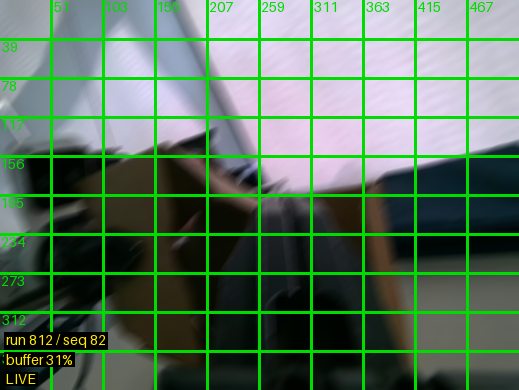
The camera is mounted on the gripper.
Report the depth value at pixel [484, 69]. about 22.5 inches
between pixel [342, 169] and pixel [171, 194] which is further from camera pixel [342, 169]
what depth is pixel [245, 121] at about 41.3 inches
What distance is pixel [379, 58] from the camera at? about 26.8 inches
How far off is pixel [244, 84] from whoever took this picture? about 38.1 inches
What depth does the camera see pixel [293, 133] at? about 36.9 inches
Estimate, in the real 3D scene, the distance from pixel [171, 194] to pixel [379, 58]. about 27.0 inches
